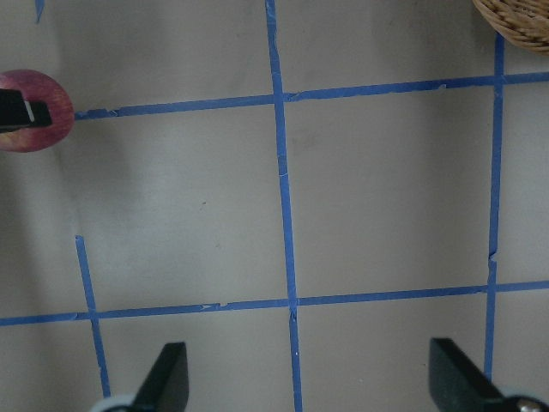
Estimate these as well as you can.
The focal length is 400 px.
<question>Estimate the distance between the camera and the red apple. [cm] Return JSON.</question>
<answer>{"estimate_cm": 37.3}</answer>
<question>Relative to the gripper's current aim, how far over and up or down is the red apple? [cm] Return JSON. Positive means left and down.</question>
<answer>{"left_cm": 23.7, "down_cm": -14.4}</answer>
